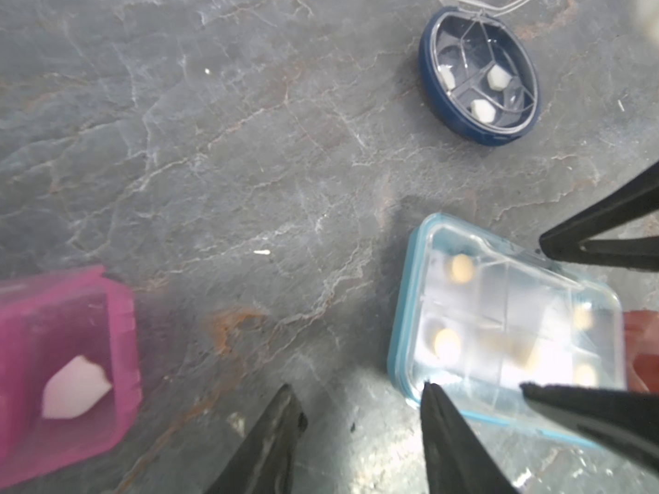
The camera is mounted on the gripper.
> If the pink pillbox at [36, 370] and the blue-grey rectangular pillbox at [504, 319] were both pushed rightward across the camera's view, which of the pink pillbox at [36, 370] or the blue-grey rectangular pillbox at [504, 319] would be in the lead?
the blue-grey rectangular pillbox
> For an arm entering from the right edge of the camera's view, which of the pink pillbox at [36, 370] or the blue-grey rectangular pillbox at [504, 319] is first in line?
the blue-grey rectangular pillbox
> Suppose the image were accidentally flipped left-to-right. On which side of centre would the dark-blue round pillbox at [478, 82] then be, right or left?
left
> Suppose a cable pulls the pink pillbox at [36, 370] and the blue-grey rectangular pillbox at [504, 319] toward the lens at the same speed. Does the blue-grey rectangular pillbox at [504, 319] arrive first?
no
> Towing the pink pillbox at [36, 370] and the blue-grey rectangular pillbox at [504, 319] away from the lens together, is the pink pillbox at [36, 370] the trailing one?
yes
